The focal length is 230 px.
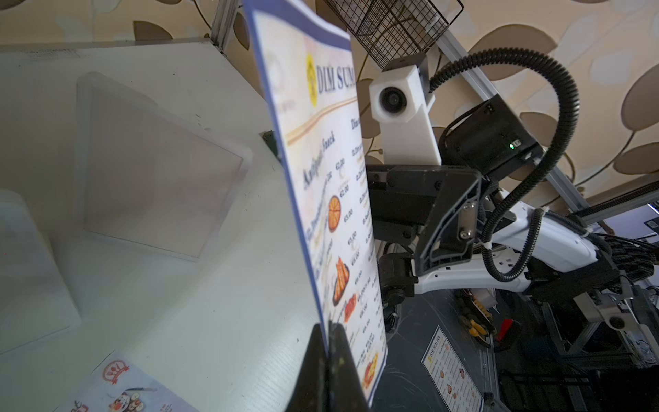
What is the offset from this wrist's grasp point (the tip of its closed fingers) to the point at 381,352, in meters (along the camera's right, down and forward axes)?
(0.035, 0.041, 0.057)

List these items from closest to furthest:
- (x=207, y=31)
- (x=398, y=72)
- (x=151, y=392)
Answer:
(x=398, y=72) < (x=151, y=392) < (x=207, y=31)

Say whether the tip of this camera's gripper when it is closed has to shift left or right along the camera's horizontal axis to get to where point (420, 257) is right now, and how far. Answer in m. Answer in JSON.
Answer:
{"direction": "right", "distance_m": 0.062}

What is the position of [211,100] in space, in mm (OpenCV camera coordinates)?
(-290, -244, 570)

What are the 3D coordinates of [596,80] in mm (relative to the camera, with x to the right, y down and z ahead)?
(530, -231, 452)

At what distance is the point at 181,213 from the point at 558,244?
0.561 meters

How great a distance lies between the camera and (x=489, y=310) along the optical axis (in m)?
0.845

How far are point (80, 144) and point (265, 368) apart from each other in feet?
1.215

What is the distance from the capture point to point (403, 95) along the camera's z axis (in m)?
0.174

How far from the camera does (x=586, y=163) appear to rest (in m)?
0.523

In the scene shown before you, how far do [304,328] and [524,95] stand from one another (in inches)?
25.96

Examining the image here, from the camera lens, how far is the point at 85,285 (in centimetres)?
29.7

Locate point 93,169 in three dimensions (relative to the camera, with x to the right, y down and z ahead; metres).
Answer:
(-0.267, -0.038, 0.259)

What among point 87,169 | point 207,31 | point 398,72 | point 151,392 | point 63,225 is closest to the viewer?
point 398,72

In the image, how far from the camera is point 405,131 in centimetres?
19.4

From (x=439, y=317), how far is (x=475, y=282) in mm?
298

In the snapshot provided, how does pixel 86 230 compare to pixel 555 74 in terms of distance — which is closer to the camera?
pixel 555 74

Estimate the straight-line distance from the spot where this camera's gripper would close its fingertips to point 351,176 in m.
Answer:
0.069

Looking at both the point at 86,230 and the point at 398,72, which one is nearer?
the point at 398,72

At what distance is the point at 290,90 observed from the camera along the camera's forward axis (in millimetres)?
65

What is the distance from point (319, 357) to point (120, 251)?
1.305 ft

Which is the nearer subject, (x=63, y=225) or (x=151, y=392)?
(x=151, y=392)

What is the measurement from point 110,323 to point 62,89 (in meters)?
0.381

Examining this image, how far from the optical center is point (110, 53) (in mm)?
469

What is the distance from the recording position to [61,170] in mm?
337

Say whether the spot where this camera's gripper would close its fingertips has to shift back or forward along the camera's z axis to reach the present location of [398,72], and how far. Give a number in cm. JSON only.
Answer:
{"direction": "forward", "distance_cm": 8.4}

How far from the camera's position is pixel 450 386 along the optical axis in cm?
58.7
